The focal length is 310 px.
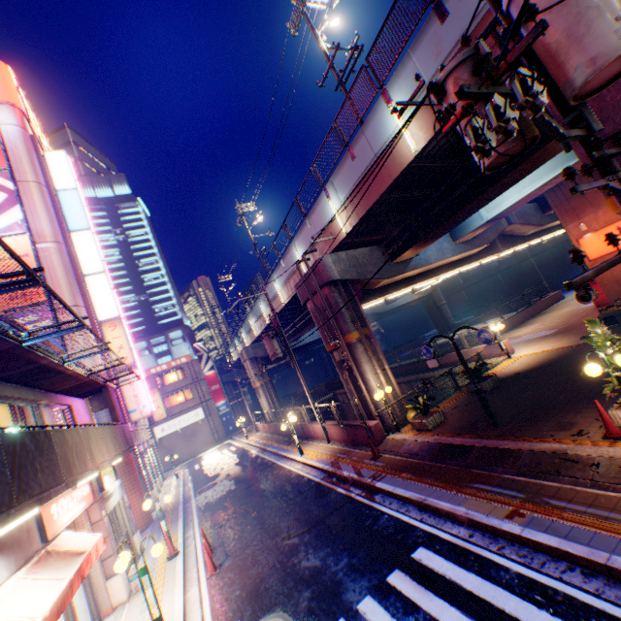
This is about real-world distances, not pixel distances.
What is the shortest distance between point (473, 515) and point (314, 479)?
324 inches

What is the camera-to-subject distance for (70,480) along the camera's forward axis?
630 cm

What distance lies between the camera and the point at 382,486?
1002 centimetres

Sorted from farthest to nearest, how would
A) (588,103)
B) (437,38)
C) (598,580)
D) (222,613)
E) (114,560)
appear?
(114,560)
(437,38)
(222,613)
(588,103)
(598,580)

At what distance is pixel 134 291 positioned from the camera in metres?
70.4

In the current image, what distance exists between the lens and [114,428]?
11.6 metres

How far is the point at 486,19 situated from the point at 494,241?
63.1 feet

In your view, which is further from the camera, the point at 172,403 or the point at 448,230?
the point at 172,403

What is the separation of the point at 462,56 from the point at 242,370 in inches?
2338

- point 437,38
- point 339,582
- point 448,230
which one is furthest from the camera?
point 448,230

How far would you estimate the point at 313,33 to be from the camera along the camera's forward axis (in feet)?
43.6

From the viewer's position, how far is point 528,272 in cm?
4662

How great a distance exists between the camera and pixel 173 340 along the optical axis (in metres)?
70.2

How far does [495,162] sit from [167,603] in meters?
13.3

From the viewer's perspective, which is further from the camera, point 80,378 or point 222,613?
point 80,378

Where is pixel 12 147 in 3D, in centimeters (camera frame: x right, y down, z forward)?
(-1962, -1069, 2042)

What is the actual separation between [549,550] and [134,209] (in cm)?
9014

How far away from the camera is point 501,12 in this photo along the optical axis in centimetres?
415

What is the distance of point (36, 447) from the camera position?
211 inches

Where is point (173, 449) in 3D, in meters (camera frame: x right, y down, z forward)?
(-17.65, 17.90, 39.91)

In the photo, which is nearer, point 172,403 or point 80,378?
point 80,378

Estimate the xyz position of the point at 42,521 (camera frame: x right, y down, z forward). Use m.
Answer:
(-5.97, 4.70, 6.91)

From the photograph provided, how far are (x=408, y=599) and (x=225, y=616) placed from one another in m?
4.73
